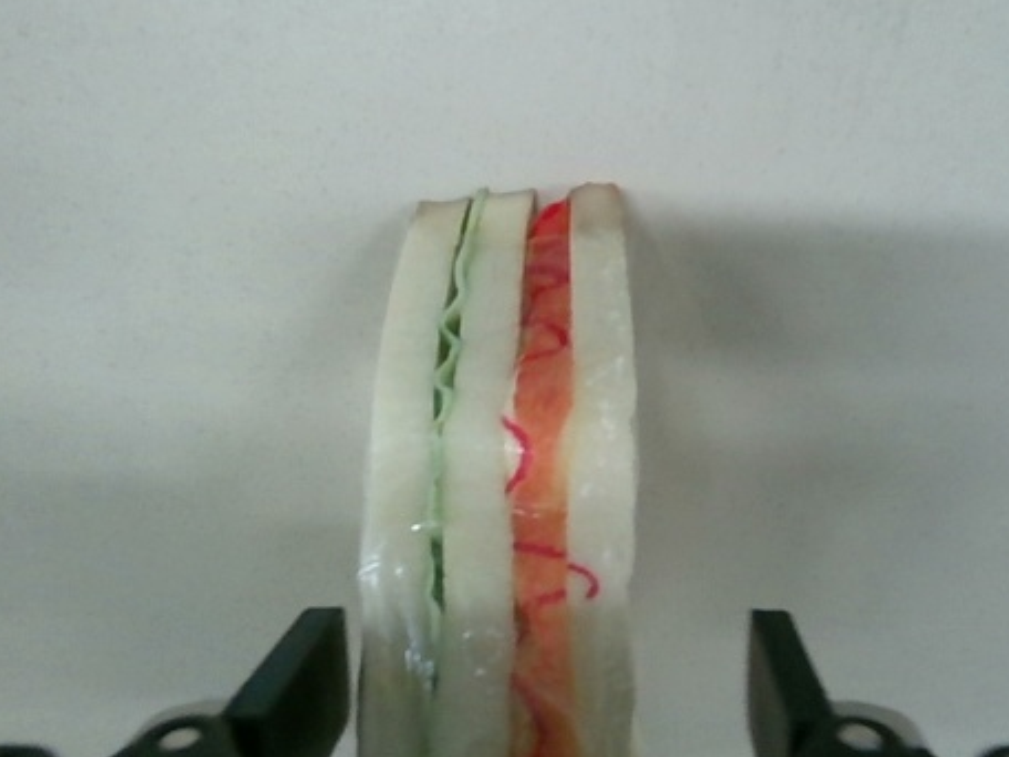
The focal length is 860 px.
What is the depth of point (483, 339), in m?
0.15
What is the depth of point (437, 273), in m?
0.17
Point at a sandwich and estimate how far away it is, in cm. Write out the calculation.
Position in the image: (496, 552)
Edge pixels: (361, 532), (633, 532)
Span in pixels = 633 − 361 = 272 px
True span ≈ 4.4 cm
Depth = focal length × true span ÷ span in pixels = 860 × 4.4 ÷ 272 = 13.9 cm
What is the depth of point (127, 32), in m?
0.18
